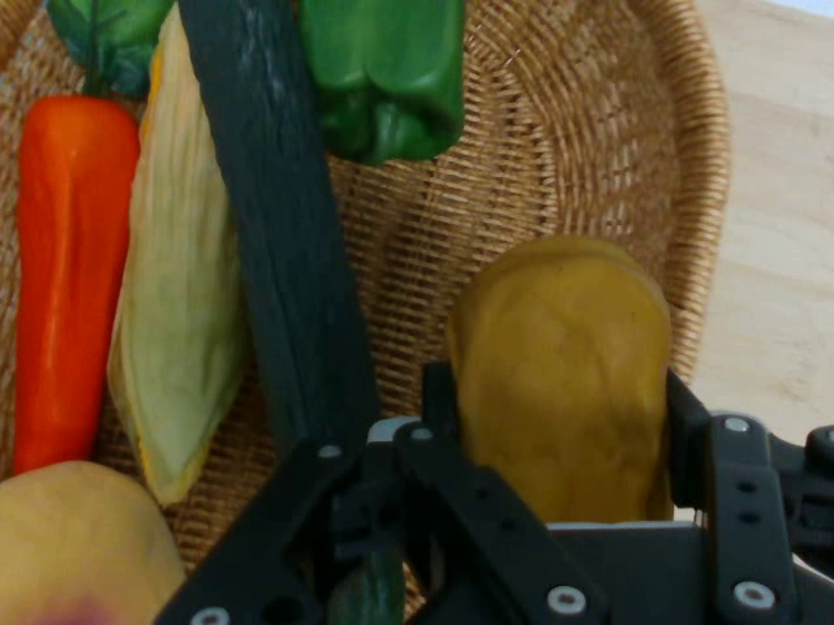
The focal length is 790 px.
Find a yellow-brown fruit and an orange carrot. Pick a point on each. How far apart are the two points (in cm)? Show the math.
Yellow-brown fruit: pixel (559, 350), depth: about 16.3 cm
Orange carrot: pixel (72, 274), depth: about 28.8 cm
Offset in the image plane: about 15.6 cm
Depth offset = 28.8 - 16.3 = 12.5 cm
Straight-line distance = sqrt(offset in the image plane^2 + depth offset^2) = sqrt(15.6^2 + 12.5^2) = 20.0 cm
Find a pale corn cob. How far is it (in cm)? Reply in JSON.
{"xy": [183, 326], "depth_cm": 27.6}
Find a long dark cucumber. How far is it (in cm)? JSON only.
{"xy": [287, 259], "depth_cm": 25.2}
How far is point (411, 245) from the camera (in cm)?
32.4
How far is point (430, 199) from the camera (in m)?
0.326
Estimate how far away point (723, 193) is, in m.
0.253
